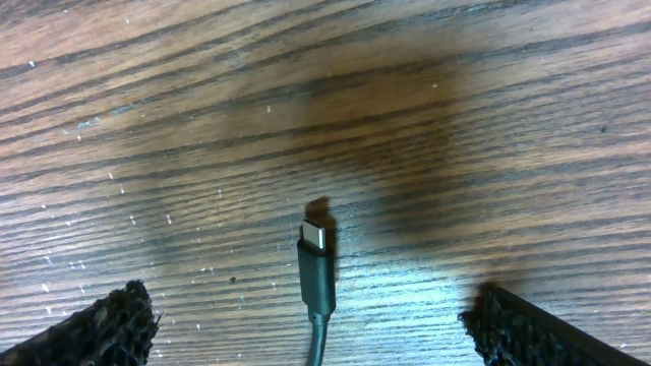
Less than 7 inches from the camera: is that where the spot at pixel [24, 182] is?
yes
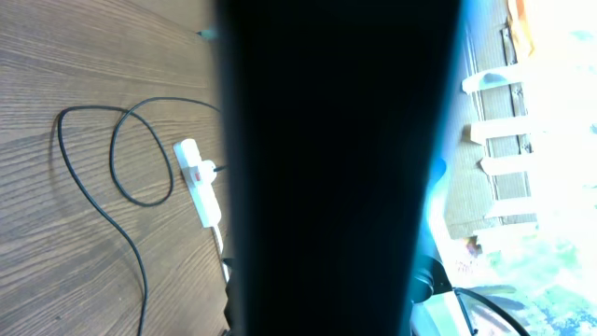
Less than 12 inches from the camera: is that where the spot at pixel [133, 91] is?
no
